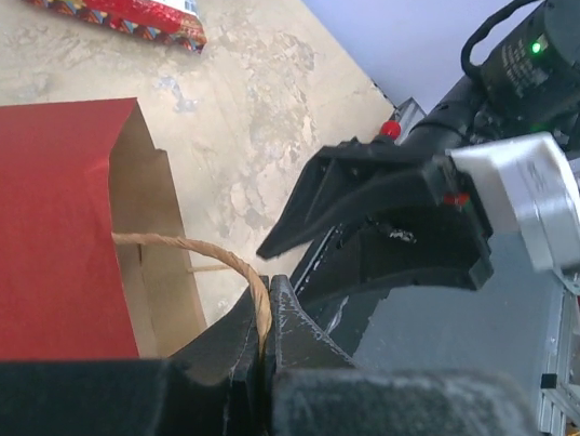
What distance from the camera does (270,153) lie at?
23.26 inches

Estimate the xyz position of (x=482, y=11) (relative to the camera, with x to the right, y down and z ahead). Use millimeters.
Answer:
(305, -328, 654)

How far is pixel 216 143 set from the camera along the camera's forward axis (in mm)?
546

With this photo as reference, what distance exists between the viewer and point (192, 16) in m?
0.524

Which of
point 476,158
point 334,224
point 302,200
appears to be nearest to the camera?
point 476,158

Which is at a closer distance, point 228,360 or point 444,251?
point 228,360

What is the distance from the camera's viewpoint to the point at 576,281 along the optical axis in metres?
0.892

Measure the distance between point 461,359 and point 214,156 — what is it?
50.0cm

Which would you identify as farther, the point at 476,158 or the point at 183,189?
the point at 183,189

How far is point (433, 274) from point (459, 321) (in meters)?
0.497

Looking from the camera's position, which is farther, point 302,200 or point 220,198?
point 220,198

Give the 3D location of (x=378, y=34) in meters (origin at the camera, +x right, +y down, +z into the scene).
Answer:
(0.162, -0.337, 0.761)

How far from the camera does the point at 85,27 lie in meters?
0.493

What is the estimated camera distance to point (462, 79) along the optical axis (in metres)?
0.292

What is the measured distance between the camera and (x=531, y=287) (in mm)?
859

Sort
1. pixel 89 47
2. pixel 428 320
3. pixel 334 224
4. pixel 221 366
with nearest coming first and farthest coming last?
pixel 221 366, pixel 334 224, pixel 89 47, pixel 428 320

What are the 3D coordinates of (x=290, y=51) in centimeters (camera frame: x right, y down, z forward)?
(0.0, -27.1, 68.1)

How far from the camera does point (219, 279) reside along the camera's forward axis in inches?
19.28

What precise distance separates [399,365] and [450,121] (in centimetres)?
42.5

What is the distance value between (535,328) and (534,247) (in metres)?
0.758

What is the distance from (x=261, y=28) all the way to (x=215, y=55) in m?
0.118

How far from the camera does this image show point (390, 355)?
58.9 centimetres

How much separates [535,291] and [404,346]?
42.7cm
